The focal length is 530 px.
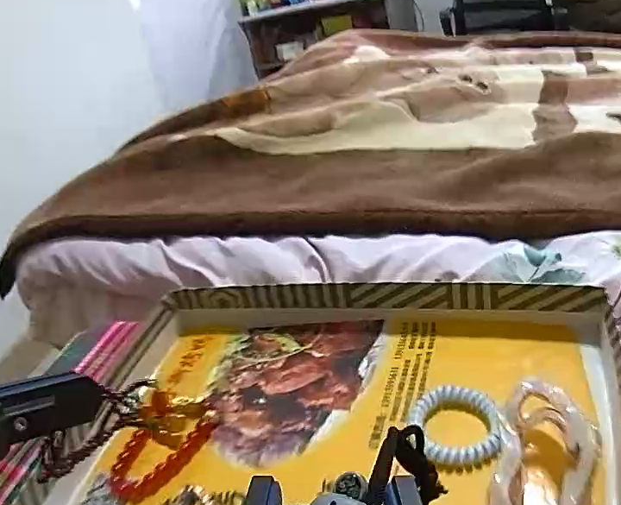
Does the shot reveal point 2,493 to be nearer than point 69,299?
Yes

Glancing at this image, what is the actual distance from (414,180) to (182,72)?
165.1 centimetres

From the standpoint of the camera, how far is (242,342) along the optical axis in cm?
38.8

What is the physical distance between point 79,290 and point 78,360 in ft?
1.032

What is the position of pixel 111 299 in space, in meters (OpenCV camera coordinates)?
(-0.274, 0.056, 0.696)

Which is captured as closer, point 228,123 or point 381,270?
point 381,270

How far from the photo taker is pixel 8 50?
1.331 metres

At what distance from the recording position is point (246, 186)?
0.776m

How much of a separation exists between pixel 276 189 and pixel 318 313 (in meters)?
0.393

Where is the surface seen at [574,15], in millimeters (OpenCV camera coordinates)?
(1073, -1052, 1886)

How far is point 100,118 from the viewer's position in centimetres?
169.2

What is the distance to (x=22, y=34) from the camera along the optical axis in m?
1.375

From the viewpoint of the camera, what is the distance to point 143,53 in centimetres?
185.9

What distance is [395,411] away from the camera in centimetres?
29.3

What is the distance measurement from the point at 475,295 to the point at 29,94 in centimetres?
154.4

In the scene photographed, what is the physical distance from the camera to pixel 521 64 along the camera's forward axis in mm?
1288

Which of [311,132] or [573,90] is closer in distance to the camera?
[311,132]

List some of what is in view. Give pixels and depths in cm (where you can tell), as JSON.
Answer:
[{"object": "orange bead bracelet", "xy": [158, 462]}, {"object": "brown blanket", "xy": [504, 151], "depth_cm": 72.4}, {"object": "pale blue coil band", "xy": [457, 432]}, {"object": "dangling bracelet", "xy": [72, 445]}, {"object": "clear bracelet", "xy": [543, 488]}]
